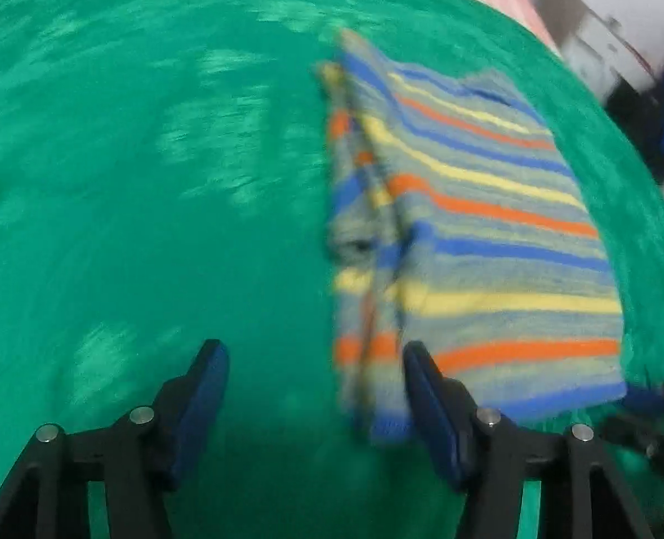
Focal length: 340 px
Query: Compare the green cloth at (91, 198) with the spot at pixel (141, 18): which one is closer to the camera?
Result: the green cloth at (91, 198)
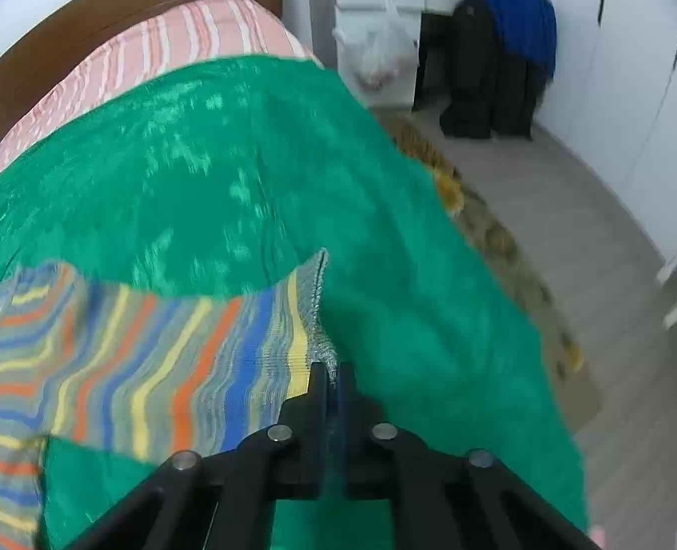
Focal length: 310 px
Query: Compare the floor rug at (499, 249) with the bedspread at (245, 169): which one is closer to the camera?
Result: the bedspread
